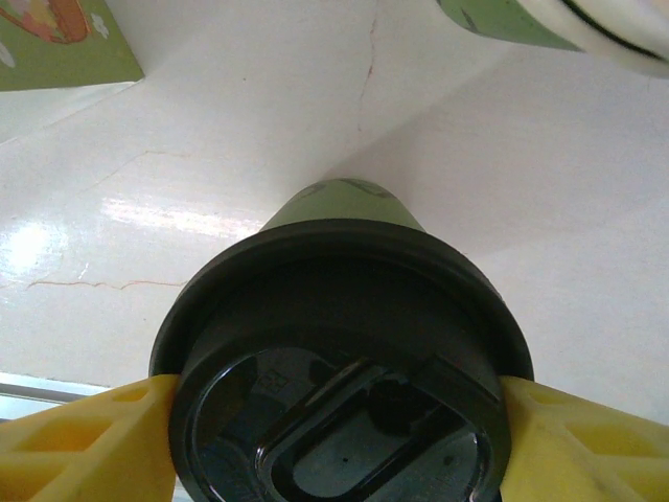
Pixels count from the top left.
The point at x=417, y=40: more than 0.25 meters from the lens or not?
no
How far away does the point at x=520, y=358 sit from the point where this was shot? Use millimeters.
91 millimeters
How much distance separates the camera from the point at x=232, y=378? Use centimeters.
7.8 centimeters
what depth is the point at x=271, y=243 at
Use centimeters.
8.2 centimeters
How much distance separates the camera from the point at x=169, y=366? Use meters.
0.095 meters
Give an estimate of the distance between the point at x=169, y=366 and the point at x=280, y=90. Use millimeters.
120 millimeters
